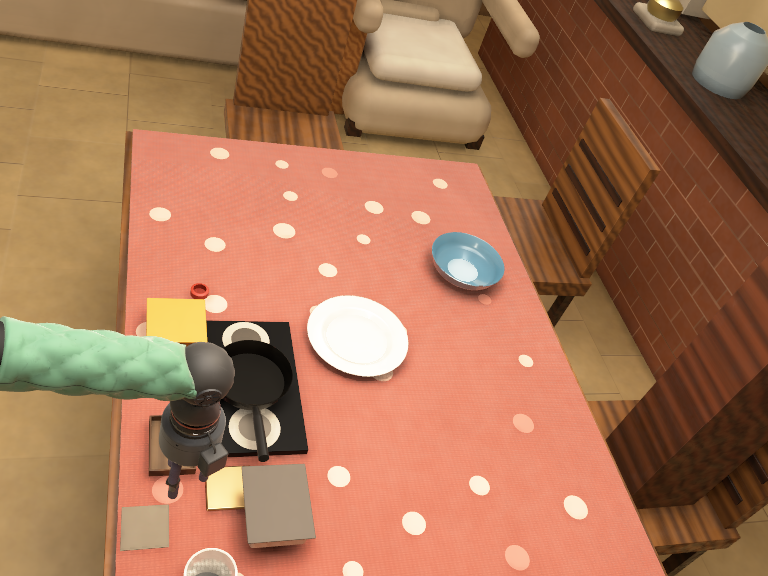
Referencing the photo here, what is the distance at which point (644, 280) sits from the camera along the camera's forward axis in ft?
10.735

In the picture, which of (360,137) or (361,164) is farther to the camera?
(360,137)

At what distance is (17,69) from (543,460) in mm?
3124

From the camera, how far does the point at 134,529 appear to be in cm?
135.6

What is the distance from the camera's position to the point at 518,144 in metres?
4.264

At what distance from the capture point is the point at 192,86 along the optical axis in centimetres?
377.9

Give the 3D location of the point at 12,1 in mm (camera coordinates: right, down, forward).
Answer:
(-1787, -1378, 3501)

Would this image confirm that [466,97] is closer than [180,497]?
No

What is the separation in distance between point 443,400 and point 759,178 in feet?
5.386

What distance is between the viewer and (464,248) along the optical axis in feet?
7.119

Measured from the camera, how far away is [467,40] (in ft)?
16.591

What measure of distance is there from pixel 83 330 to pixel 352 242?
1326 millimetres

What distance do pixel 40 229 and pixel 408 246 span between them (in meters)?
1.575

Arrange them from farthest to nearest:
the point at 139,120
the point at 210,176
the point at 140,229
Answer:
the point at 139,120 → the point at 210,176 → the point at 140,229

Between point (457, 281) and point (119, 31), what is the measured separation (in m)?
2.642

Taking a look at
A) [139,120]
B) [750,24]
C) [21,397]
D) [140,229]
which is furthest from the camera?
[139,120]

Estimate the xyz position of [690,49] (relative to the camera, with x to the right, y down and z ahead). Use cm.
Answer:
(141.6, -110.2, 336.3)

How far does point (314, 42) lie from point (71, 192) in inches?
46.74

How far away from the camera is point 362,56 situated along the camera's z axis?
3.876 m

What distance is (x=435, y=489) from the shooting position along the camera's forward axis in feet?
5.227

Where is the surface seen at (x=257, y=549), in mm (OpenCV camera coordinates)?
(-243, 501, 1396)

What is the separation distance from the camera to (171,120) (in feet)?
11.591
